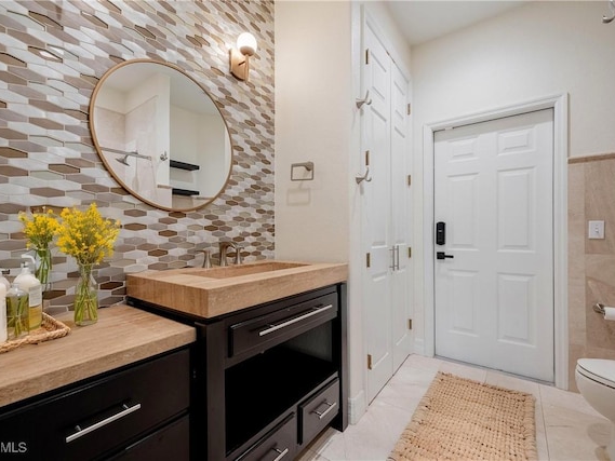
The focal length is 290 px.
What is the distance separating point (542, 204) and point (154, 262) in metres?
2.66

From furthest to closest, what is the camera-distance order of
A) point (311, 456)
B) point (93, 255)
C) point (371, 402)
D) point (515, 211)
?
point (515, 211) > point (371, 402) > point (311, 456) > point (93, 255)

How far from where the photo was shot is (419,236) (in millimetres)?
2733

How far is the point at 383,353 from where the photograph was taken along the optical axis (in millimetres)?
2128

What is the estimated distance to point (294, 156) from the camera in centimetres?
200

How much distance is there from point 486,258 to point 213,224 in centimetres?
219

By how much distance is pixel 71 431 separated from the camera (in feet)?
2.15

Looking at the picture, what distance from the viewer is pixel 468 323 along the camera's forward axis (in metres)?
2.56

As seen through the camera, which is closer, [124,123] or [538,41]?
[124,123]

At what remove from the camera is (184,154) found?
5.10ft

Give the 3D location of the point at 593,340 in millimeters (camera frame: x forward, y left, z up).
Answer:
(2029, -1913, -738)

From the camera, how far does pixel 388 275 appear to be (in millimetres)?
2213

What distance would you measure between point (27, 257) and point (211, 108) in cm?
114

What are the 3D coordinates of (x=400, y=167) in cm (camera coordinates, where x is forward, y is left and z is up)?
(251, -78, 53)

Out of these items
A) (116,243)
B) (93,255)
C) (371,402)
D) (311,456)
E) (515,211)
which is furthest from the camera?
(515,211)

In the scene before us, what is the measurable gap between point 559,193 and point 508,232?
0.41 meters

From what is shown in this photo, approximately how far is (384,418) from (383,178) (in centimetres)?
157

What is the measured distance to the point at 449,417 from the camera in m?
1.81

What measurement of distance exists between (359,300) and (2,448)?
1.55 meters

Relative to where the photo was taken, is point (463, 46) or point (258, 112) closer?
point (258, 112)

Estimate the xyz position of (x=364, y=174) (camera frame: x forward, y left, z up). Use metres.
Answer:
(1.85, -0.35, 0.35)

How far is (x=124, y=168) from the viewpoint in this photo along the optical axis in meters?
1.28

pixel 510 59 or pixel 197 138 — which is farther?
pixel 510 59
